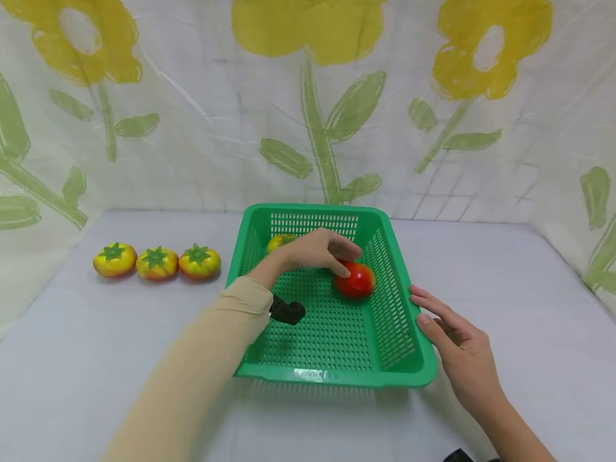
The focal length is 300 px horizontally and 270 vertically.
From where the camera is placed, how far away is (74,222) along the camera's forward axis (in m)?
0.566

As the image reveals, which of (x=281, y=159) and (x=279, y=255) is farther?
(x=281, y=159)

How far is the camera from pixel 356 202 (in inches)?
27.11

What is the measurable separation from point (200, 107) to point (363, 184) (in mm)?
356

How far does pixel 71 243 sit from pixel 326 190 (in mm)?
542

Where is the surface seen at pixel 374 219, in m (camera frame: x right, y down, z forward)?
(0.123, -0.023, 0.584)

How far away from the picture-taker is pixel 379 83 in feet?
1.664

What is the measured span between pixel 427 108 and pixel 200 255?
1.586ft

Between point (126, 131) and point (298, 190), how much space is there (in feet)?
1.177

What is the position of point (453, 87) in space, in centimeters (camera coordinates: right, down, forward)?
(22.8, -25.3, 51.1)

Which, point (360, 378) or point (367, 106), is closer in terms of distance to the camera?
point (360, 378)

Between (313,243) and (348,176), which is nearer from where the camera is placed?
(313,243)

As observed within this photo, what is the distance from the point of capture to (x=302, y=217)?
58.6 centimetres

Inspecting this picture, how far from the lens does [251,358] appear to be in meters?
0.445

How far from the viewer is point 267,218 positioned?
1.920 ft

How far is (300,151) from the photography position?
0.591 m

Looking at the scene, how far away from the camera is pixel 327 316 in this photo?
20.42 inches

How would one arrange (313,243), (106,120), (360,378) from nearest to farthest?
1. (360,378)
2. (313,243)
3. (106,120)

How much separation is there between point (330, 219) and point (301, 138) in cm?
17.8

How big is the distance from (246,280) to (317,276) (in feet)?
0.755

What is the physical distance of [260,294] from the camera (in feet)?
1.182

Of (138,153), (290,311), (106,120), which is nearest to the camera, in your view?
(290,311)

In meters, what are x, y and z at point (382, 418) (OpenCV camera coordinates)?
(0.097, 0.273, 0.411)
